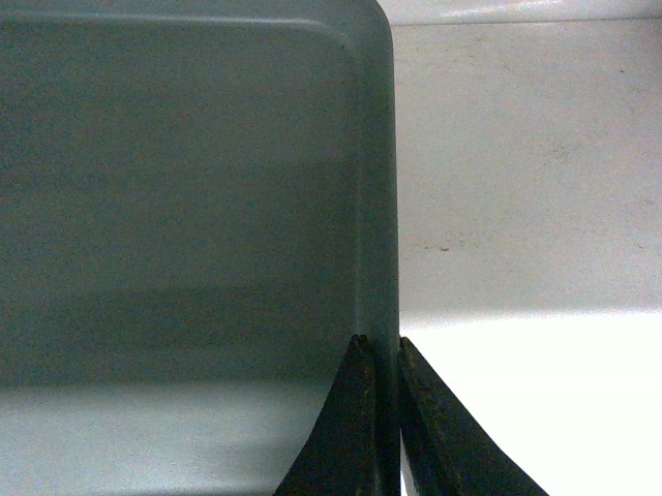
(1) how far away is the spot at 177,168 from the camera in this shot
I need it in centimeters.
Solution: 12.1 cm
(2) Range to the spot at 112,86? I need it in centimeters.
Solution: 13.4 cm
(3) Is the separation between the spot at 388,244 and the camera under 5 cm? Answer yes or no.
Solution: No
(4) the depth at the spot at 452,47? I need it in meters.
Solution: 0.267 m
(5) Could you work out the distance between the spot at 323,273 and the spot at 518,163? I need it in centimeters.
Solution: 16.4 cm
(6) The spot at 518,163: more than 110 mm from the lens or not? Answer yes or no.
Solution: Yes
